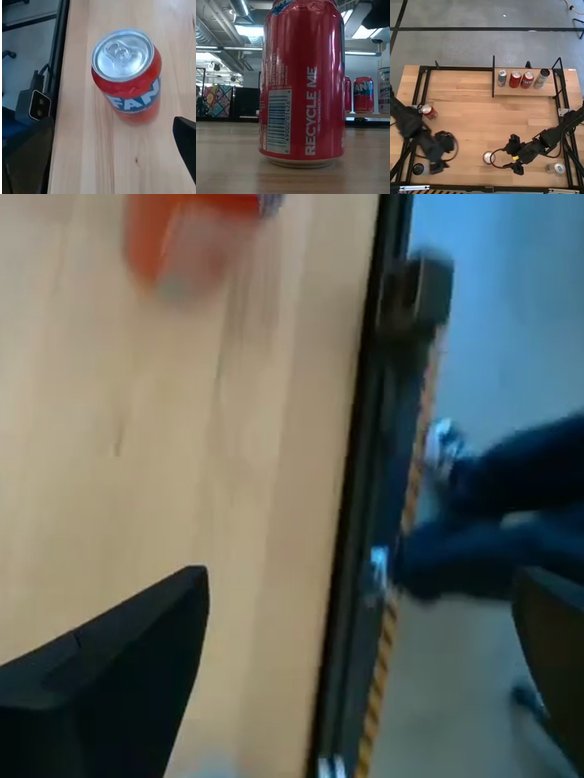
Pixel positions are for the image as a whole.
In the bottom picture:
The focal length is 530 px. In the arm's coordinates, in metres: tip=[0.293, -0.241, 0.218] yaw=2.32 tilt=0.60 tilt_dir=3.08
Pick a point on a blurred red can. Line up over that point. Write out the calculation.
Blurred red can: at (191, 232)
Spot straight below the gripper: (159, 545)
Offset right in the picture ≈ -0.003 m
Offset up in the picture ≈ 0.146 m
Picture right, in the arm's axes = (cos(yaw), sin(yaw)) = (cos(2.32), sin(2.32)) = (-0.681, 0.732)
Picture up, in the arm's axes = (-sin(yaw), cos(yaw)) = (-0.732, -0.681)
Move = offset right · picture right + offset up · picture up = -0.003 · (-0.681, 0.732) + 0.146 · (-0.732, -0.681) = (-0.105, -0.102) m
Goal = tip + move = (0.293, -0.241) + (-0.105, -0.102) = (0.188, -0.343) m
Distance to move = √((-0.105)² + (-0.102)²) = 0.146 m
Already lined up (within 0.02 m)? 0.146 ≥ 0.02, so no
